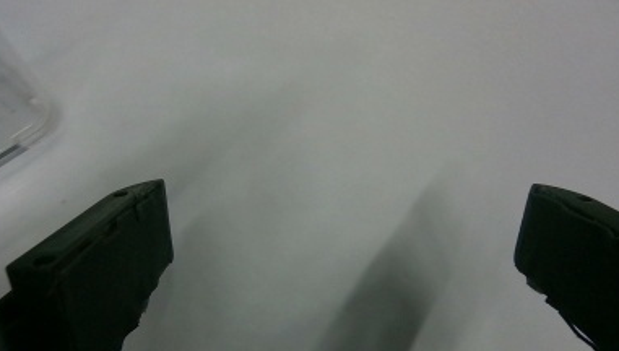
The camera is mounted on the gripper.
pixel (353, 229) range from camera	11.9cm.
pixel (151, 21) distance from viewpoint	13.2cm.
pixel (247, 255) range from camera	10.8cm.
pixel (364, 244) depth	11.8cm.
